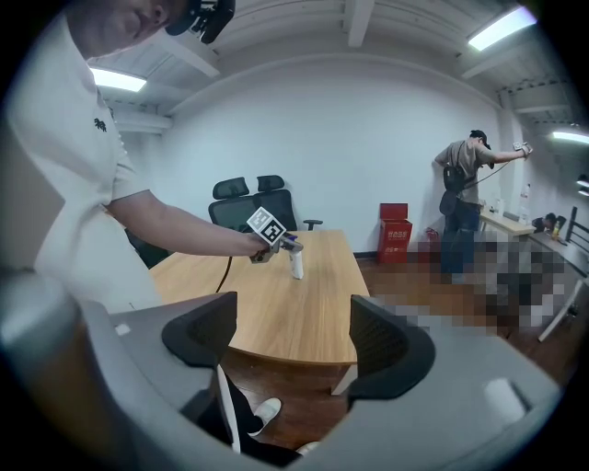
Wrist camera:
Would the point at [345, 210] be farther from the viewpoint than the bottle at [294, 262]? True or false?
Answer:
true
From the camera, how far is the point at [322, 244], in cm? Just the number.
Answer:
74.8
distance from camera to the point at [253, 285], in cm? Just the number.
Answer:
47.8
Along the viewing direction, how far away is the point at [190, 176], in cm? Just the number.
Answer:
147.9
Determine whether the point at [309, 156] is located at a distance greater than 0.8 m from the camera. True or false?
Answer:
true
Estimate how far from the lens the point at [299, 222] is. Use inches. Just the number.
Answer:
63.3
